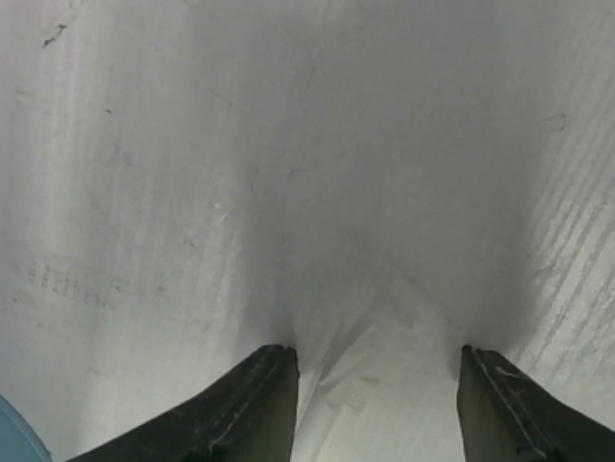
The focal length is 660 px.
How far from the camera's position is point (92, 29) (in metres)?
0.130

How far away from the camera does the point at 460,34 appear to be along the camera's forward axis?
4.70 inches

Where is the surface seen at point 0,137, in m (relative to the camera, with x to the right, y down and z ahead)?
(-0.062, -0.019, 0.142)

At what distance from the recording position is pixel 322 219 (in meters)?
0.138

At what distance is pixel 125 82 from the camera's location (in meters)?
0.133

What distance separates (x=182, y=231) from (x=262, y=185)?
0.069ft

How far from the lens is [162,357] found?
0.158 meters

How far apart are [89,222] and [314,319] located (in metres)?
0.053

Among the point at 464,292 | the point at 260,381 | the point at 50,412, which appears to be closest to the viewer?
the point at 260,381

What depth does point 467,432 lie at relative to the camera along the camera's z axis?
0.139 meters

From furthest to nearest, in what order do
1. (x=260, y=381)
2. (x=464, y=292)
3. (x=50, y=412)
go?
(x=50, y=412), (x=464, y=292), (x=260, y=381)

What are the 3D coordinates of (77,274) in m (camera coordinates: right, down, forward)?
(-0.051, 0.010, 0.153)

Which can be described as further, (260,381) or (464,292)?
(464,292)

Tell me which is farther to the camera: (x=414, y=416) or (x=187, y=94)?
(x=414, y=416)

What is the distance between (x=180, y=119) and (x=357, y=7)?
41 millimetres

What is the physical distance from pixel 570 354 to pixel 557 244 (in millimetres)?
28

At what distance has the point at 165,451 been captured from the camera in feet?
0.278

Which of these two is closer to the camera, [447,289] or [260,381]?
[260,381]

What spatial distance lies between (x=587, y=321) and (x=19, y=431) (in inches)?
5.53

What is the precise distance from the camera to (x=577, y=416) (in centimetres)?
9.3

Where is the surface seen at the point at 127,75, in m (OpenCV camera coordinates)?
(-0.035, -0.030, 0.133)

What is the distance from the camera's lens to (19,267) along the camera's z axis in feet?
0.506
